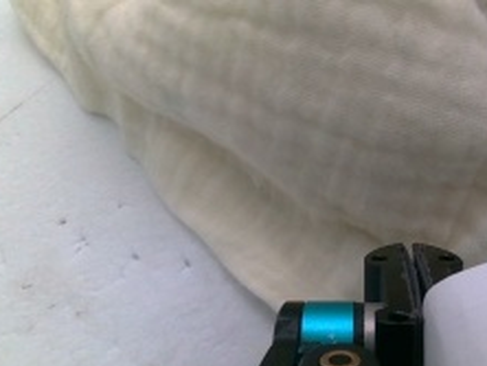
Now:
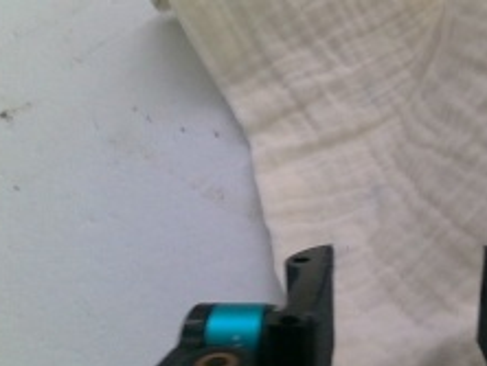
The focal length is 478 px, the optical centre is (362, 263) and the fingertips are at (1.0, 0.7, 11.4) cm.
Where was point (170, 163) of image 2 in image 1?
[114, 324]
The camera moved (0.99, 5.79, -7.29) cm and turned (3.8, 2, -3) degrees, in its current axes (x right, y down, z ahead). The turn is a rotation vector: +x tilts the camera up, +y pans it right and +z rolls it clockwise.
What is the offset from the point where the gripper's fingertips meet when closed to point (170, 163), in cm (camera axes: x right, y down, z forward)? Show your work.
In image 1: (114, 324)
Lens distortion: small
Without the rotation = (114, 324) rotated by (-3.8, -2, 3) degrees = (86, 344)
Shift in y = 344 - 163 = 181 px
Pixels from centre = 344 - 263 = 81 px
Depth = (focal length * move down - pixels from centre * move ahead) / shift = (478 * 5.79 - 81 * (-7.29)) / 181 = (2767.62 - (-590.49)) / 181 = 3358.11 / 181 = 18.6 cm
Right of the camera = (x - centre x) * depth / focal length = (170 - 362) * 18.6 / 478 = -7.5 cm
Down from the camera = (y - centre y) * depth / focal length = (163 - 263) * 18.6 / 478 = -3.9 cm
Offset = (right, down, depth) - fingertips = (-7.5, -3.9, 18.6) - (1.0, 0.7, 11.4) = (-8.5, -4.6, 7.2) cm
Between the fingers? no
